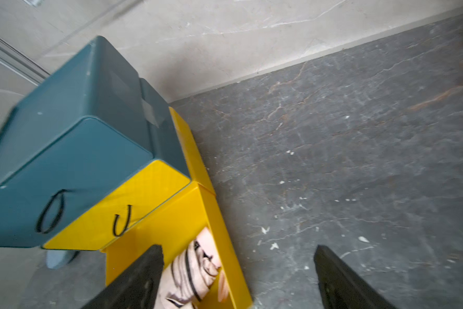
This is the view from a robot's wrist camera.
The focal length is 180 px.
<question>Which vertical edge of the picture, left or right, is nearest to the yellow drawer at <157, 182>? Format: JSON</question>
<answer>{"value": "left"}</answer>
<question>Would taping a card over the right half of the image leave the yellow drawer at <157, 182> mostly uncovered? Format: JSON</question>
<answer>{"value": "yes"}</answer>
